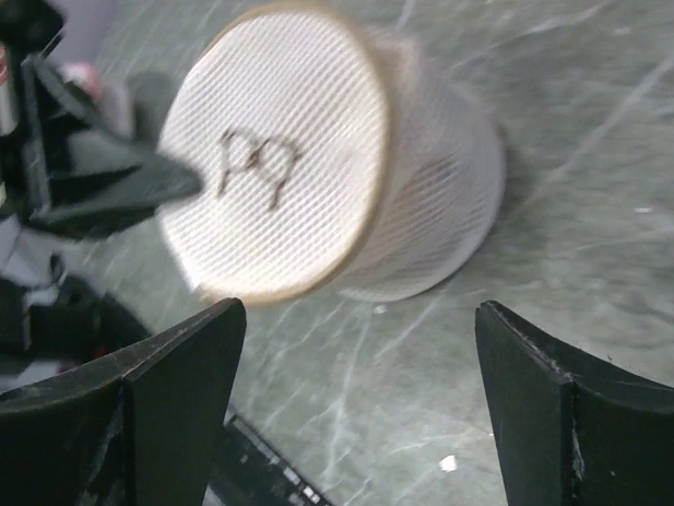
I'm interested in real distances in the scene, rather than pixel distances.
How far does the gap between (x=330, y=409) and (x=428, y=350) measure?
0.291 ft

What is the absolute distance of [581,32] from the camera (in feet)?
0.891

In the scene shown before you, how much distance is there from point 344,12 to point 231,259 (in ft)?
0.853

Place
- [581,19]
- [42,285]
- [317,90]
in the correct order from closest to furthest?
[317,90], [581,19], [42,285]

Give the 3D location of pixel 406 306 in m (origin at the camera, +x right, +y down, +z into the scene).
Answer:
(0.047, 0.036, 0.314)

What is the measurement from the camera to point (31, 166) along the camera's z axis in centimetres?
26.8

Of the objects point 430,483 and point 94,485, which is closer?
point 94,485

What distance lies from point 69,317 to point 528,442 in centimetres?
51.6

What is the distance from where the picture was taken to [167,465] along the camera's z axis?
9.9cm

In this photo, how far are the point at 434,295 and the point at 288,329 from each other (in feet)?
0.420

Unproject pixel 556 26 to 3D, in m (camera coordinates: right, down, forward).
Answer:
(0.137, -0.141, 0.282)

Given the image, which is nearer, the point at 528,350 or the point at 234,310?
the point at 528,350

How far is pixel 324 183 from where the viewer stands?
21.5 cm

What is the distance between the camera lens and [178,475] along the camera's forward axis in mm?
104

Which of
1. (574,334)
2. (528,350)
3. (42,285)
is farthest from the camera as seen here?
(42,285)

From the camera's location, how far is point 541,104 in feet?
0.918

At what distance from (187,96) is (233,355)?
19.9 cm

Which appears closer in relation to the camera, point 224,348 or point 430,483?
point 224,348

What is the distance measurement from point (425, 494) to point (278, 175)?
20.9 cm

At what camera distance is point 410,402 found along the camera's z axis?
301 mm

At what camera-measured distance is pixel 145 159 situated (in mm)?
281

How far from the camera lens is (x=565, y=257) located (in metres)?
0.257

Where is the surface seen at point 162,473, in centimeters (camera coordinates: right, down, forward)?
(-3.5, 4.4, 9.7)
